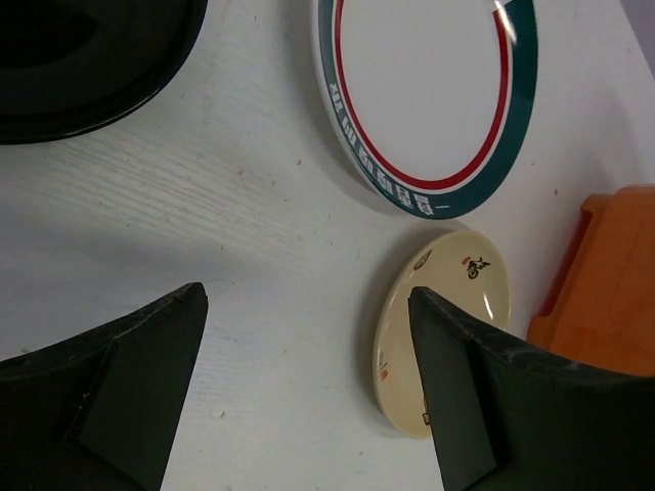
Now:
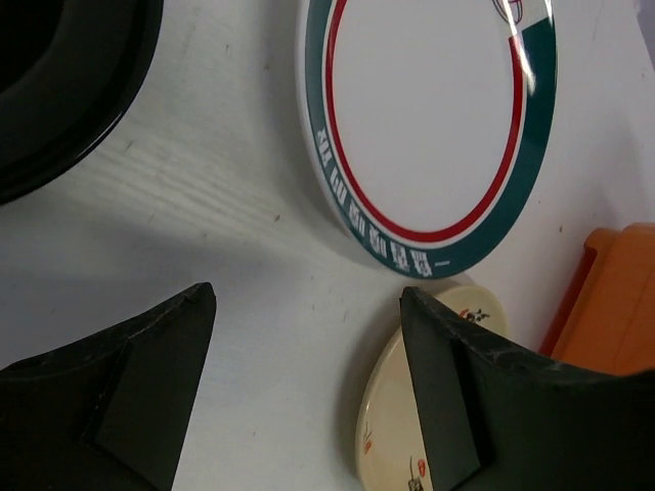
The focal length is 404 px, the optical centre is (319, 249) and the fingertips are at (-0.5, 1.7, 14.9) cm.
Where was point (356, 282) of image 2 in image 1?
[368, 223]
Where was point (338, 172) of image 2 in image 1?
[348, 120]
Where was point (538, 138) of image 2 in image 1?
[526, 90]
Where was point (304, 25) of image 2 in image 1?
[316, 0]
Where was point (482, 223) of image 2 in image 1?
[478, 175]
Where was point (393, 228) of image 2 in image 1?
[397, 174]
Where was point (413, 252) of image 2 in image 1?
[416, 195]
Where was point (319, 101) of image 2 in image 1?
[331, 60]
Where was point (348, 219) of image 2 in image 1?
[358, 158]
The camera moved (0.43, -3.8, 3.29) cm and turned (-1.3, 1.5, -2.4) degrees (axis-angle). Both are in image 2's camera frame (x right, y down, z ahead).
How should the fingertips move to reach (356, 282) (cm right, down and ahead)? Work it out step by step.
Same point in image 1: (368, 223)
Lens distortion: small
Without the rotation = (368, 223) rotated by (1.3, -1.5, 2.4) degrees = (359, 216)
Parallax in y = 216 - 282 = -66 px
Pixels from centre = 216 - 249 = -33 px
Depth = (focal length · move down - pixels from centre · move ahead) / parallax = (404 · (-3.8) - (-33) · 3.29) / (-66) = (-1535.2 - (-108.57)) / (-66) = -1426.63 / (-66) = 21.6 cm
Right of the camera = (x - centre x) · depth / focal length = (356 - 319) · 21.6 / 404 = 2.0 cm
Down from the camera = (y - centre y) · depth / focal length = (282 - 249) · 21.6 / 404 = 1.8 cm
From the fingertips = (right, down, depth) - fingertips = (2.0, 1.8, 21.6) - (-0.5, 1.7, 14.9) = (2.5, 0.1, 6.7) cm
Between the fingers? no
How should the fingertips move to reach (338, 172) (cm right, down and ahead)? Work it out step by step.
Same point in image 1: (348, 120)
Lens distortion: small
Without the rotation = (348, 120) rotated by (1.3, -1.5, 2.4) degrees = (343, 111)
Parallax in y = 111 - 172 = -61 px
Pixels from centre = 111 - 249 = -138 px
Depth = (focal length · move down - pixels from centre · move ahead) / parallax = (404 · (-3.8) - (-138) · 3.29) / (-61) = (-1535.2 - (-454.02)) / (-61) = -1081.18 / (-61) = 17.7 cm
Right of the camera = (x - centre x) · depth / focal length = (338 - 319) · 17.7 / 404 = 0.8 cm
Down from the camera = (y - centre y) · depth / focal length = (172 - 249) · 17.7 / 404 = -3.4 cm
From the fingertips = (right, down, depth) - fingertips = (0.8, -3.4, 17.7) - (-0.5, 1.7, 14.9) = (1.3, -5.1, 2.8) cm
Between the fingers? no
